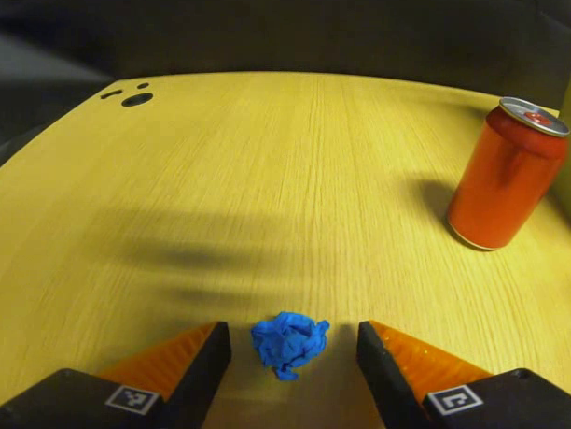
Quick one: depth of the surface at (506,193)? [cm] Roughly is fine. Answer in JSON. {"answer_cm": 15}
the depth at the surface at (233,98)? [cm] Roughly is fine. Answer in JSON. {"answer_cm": 38}
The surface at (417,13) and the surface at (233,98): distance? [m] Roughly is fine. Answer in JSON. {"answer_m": 0.32}
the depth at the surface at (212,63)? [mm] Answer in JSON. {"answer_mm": 445}
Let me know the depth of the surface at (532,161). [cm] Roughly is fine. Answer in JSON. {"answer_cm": 13}
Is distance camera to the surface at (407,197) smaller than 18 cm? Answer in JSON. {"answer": false}
